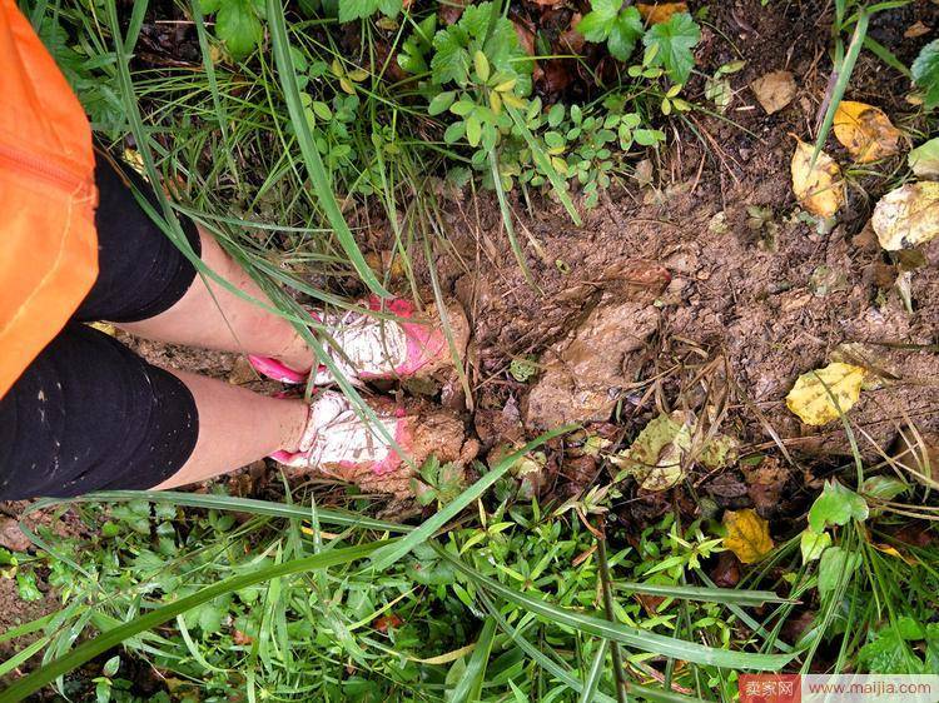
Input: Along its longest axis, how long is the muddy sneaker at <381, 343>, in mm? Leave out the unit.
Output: 240
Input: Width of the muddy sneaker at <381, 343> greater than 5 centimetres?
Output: Yes
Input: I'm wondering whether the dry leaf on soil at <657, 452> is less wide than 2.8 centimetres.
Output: No
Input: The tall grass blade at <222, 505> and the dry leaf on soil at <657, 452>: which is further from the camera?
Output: dry leaf on soil
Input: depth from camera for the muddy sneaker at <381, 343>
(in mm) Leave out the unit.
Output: 773
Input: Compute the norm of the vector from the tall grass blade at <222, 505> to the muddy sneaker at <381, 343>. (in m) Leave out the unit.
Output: 0.247
